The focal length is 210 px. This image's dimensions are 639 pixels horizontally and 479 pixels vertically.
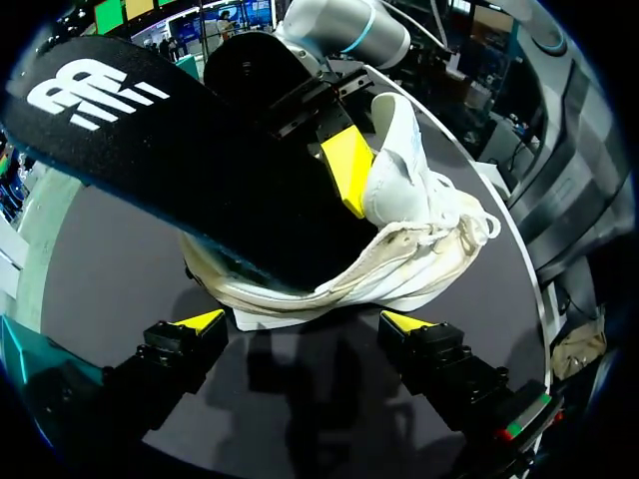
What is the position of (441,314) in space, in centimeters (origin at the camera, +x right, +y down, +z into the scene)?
(13.4, 7.9, 18.0)

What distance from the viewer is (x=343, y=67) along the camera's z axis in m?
0.592

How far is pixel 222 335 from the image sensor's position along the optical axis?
107mm

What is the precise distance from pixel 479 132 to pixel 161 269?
2.457 m

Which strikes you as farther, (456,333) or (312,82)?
(312,82)

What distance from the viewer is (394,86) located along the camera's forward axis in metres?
0.516

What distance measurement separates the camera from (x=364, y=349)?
0.548 ft

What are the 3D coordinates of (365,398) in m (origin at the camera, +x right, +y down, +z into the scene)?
(0.047, 0.141, 0.143)

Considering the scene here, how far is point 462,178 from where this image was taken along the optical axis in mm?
288

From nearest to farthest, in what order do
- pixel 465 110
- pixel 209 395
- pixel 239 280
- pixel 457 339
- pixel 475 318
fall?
pixel 457 339 < pixel 239 280 < pixel 209 395 < pixel 475 318 < pixel 465 110

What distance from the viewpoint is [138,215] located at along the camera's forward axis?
24.0 centimetres

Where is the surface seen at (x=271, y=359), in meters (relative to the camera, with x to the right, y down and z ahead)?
(-0.037, 0.106, 0.162)

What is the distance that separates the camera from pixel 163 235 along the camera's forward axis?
22.3cm

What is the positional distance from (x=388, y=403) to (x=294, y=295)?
145 millimetres

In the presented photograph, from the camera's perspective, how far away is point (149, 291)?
0.186 meters

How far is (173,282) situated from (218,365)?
103 mm

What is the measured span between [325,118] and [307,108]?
0.020m

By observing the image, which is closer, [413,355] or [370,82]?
[413,355]

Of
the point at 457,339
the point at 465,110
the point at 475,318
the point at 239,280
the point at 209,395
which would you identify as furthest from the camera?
the point at 465,110

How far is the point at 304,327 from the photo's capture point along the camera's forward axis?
0.583 feet

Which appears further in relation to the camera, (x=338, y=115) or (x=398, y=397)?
(x=398, y=397)

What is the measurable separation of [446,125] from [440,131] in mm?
2034
